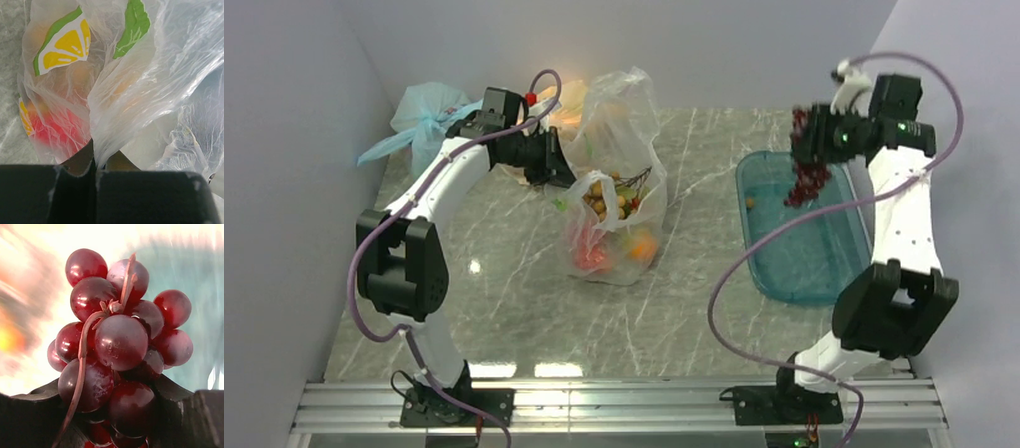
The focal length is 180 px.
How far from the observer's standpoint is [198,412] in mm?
31

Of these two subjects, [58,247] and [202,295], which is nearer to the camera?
[202,295]

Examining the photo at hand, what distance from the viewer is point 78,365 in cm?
7.5

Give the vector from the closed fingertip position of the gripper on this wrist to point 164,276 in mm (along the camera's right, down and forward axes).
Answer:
(91, -125, 178)

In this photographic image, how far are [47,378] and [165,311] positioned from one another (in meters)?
0.393

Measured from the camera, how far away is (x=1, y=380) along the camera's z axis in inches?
18.84

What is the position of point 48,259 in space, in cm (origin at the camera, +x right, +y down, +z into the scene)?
(-13.4, -16.3, 39.4)

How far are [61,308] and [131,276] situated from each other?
32.9 centimetres

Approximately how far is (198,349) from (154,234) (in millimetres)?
223

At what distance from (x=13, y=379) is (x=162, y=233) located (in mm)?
466

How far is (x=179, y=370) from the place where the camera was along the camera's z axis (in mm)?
340

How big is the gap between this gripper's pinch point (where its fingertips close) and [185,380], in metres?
0.243

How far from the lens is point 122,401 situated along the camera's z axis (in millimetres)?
71

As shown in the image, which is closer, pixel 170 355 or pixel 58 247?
pixel 170 355

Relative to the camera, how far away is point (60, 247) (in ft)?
1.254

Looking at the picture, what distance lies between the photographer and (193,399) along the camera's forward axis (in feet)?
0.107

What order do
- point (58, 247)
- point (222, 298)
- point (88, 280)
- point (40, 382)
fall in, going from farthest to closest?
point (40, 382) > point (58, 247) > point (222, 298) > point (88, 280)

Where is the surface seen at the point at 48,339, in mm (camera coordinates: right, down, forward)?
(-142, 7, 419)

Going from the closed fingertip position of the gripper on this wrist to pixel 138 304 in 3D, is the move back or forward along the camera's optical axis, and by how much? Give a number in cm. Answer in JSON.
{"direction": "back", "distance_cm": 5.4}

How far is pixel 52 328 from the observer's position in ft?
1.353

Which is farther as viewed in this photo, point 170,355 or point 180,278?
point 180,278

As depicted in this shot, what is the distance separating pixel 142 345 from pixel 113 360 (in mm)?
13

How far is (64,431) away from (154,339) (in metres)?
0.068

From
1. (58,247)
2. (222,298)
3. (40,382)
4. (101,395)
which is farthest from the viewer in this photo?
(40,382)

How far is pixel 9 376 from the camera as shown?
0.469 metres

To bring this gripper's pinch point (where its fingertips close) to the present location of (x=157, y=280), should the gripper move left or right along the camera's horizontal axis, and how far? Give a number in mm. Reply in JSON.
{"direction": "right", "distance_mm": 79}

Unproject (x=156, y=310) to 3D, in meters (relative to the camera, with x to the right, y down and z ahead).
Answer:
(0.023, -0.014, 0.096)
